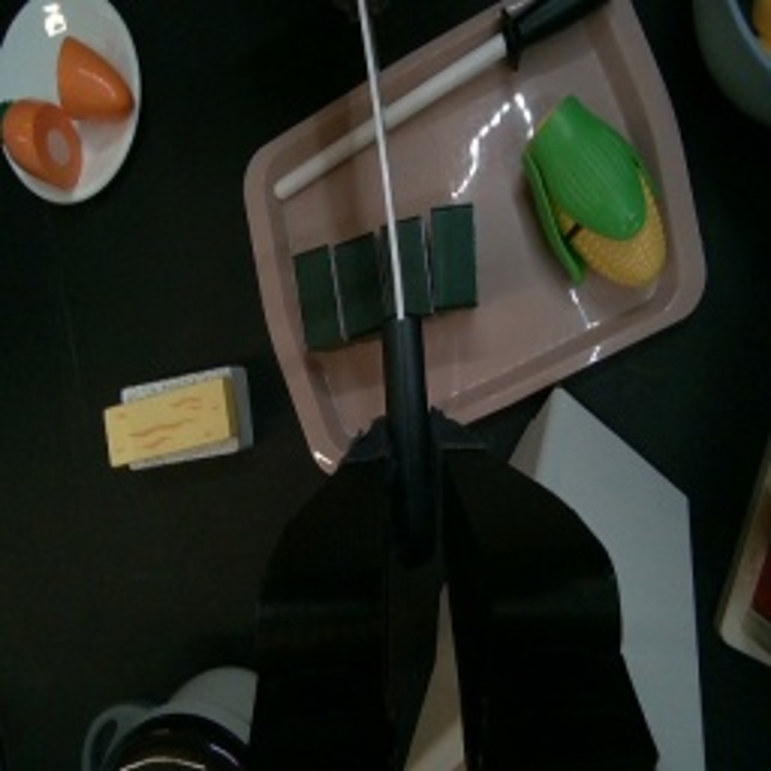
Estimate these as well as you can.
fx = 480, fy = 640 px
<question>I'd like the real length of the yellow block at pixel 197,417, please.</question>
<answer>About 7.4 centimetres.</answer>
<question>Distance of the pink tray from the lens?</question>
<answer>About 25.6 centimetres.</answer>
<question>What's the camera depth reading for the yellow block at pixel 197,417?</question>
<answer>About 25.1 centimetres.</answer>
